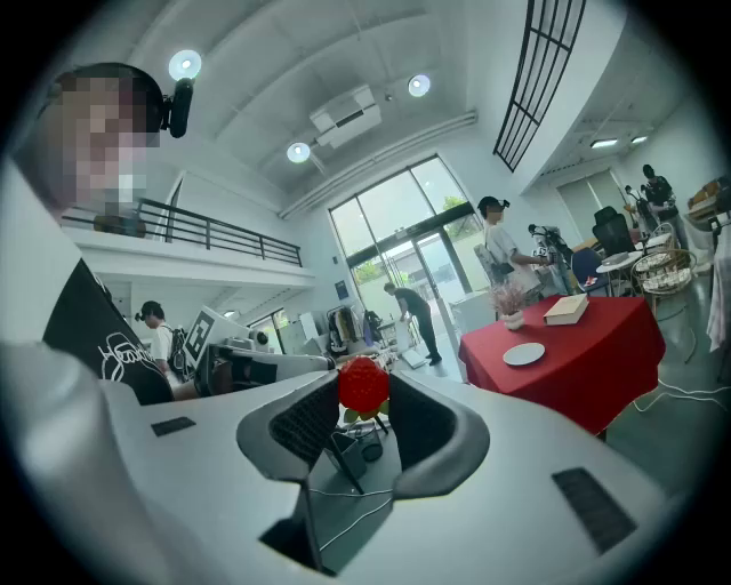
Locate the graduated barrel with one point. I don't see any graduated barrel in this image.
